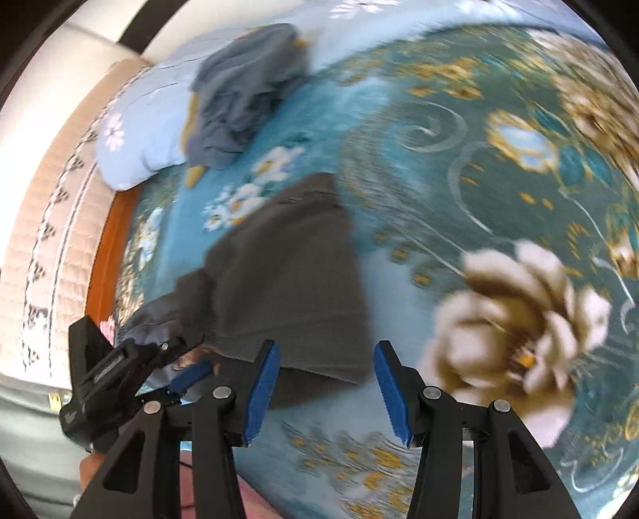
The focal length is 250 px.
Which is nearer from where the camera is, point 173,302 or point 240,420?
point 240,420

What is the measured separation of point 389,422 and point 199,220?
45.6 centimetres

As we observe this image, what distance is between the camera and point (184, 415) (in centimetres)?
6.5

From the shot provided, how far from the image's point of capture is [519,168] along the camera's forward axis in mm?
153

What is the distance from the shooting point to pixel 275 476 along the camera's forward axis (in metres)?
0.215

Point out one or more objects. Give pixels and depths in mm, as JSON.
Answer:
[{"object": "pillow", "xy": [147, 132], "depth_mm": 525}, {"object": "blue-grey garment", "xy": [243, 92], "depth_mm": 294}]

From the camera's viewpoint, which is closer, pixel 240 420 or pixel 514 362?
pixel 240 420

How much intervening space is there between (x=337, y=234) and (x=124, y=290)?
0.829 m

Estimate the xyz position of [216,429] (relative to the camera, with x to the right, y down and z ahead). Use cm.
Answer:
(-3.1, 4.2, 5.6)

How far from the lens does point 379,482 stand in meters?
0.160

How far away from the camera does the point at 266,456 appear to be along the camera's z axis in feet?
0.744

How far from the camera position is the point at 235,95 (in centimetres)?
30.5

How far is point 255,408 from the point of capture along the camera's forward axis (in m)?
0.073

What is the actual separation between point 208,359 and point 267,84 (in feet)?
1.372

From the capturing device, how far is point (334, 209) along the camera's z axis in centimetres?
24.2

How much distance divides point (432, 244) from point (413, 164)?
9.0cm

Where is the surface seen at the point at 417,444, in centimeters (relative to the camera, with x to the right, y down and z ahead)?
(3.0, 5.3, 6.2)

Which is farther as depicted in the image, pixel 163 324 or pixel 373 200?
pixel 163 324
